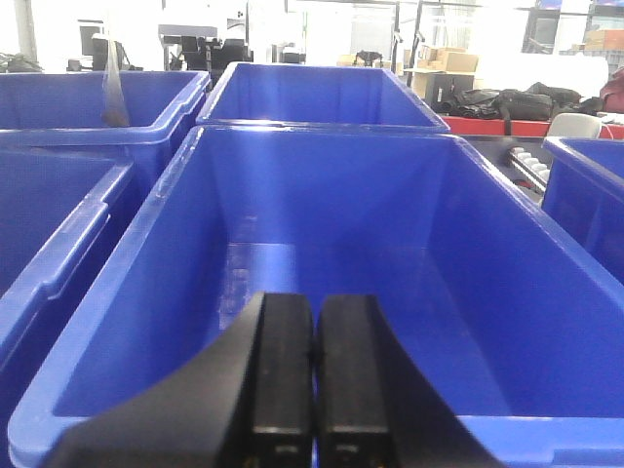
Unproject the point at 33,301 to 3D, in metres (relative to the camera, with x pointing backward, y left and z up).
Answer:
(-0.295, 0.163, -0.054)

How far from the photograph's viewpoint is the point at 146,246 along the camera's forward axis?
0.358 metres

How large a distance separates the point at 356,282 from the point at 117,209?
29.9 centimetres

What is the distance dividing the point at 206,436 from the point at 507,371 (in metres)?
0.449

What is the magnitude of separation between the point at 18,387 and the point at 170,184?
0.701ft

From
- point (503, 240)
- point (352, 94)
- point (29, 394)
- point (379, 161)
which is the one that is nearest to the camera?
point (29, 394)

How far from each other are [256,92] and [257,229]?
464mm

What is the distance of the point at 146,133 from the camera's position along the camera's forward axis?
50.7cm

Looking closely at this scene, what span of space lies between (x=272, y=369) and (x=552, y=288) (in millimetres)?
359

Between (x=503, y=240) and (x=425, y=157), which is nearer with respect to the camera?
(x=503, y=240)

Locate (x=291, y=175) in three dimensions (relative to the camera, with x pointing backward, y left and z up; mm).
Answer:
(-633, 12, 50)

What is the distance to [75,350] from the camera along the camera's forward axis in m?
0.249

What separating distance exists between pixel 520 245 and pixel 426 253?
238 mm

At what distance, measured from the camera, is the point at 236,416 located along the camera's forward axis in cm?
6.8

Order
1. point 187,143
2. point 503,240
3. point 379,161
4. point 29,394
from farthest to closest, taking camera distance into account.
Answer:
1. point 379,161
2. point 187,143
3. point 503,240
4. point 29,394

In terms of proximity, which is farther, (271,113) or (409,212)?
(271,113)

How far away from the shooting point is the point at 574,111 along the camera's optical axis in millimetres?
2447

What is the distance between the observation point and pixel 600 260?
0.527m

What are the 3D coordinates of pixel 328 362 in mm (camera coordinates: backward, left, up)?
(-88, -5, -27)

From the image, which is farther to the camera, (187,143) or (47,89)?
(47,89)

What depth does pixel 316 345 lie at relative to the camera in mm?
100

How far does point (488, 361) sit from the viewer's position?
1.569ft

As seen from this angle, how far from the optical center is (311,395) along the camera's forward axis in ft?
0.278
